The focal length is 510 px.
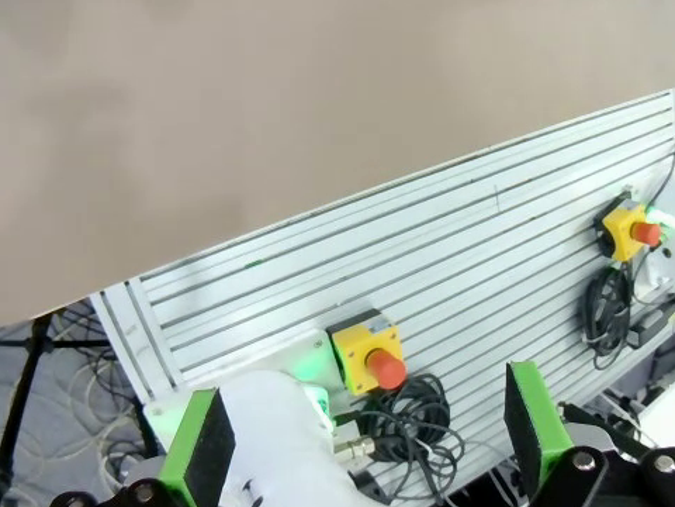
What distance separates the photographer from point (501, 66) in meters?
0.47

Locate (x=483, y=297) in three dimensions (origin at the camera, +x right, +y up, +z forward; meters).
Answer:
(0.213, -0.065, 0.724)

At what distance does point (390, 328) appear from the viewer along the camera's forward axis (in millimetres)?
607

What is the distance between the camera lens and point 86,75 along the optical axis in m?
0.33

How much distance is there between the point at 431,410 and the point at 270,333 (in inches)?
10.94

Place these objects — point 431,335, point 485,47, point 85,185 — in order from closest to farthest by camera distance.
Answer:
point 85,185, point 485,47, point 431,335

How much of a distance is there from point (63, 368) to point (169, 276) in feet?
3.10

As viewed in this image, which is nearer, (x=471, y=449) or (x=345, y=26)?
(x=345, y=26)

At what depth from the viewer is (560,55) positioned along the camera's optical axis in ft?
1.62

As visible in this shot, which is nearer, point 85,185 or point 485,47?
point 85,185

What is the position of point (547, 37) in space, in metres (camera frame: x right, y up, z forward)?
(0.224, 0.232, 0.481)

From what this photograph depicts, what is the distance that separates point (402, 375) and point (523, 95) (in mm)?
339

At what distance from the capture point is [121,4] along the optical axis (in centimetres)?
32.6

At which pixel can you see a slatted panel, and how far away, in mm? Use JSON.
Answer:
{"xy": [470, 264], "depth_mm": 697}

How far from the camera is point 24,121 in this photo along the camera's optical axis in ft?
1.06

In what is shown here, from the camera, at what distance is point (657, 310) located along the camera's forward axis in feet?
2.96

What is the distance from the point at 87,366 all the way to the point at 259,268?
95.5cm

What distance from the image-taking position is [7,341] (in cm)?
115.2
